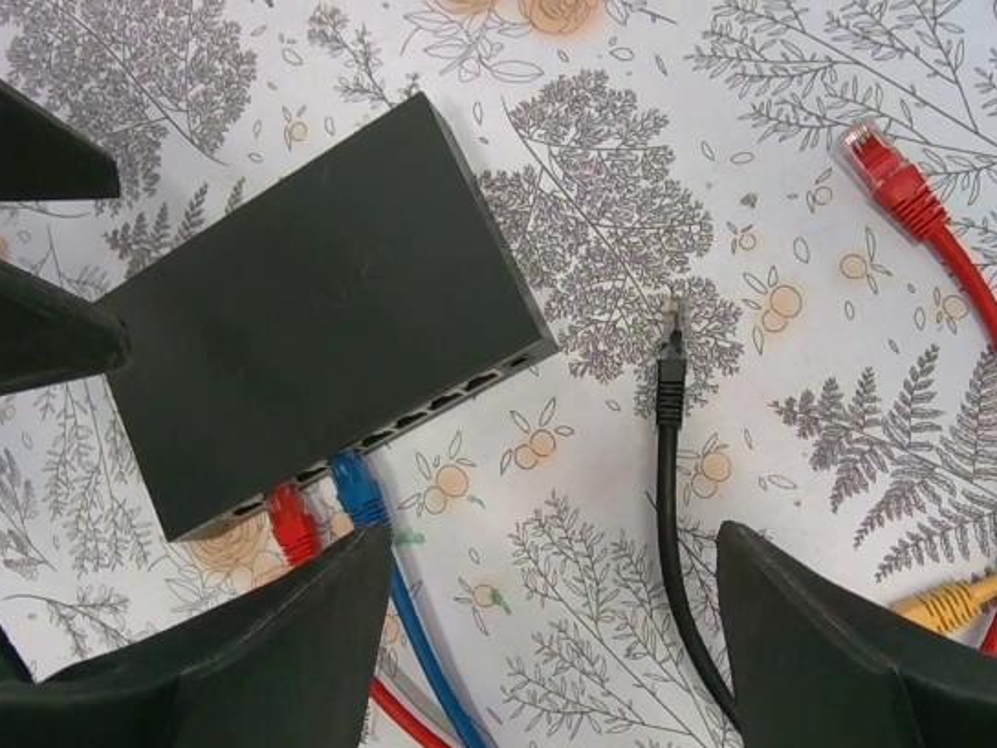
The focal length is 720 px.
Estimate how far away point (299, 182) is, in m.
0.258
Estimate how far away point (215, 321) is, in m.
0.263
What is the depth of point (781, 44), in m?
0.246
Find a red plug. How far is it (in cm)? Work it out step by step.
Pixel: (898, 187)
Opposite edges: (846, 134), (939, 227)
Size in pixels = √((939 - 846)² + (227 - 134)²) = 132 px
Physical size ≈ 4.2 cm
Depth = focal length · physical size / size in pixels = 720 · 4.2 / 132 = 22.9 cm
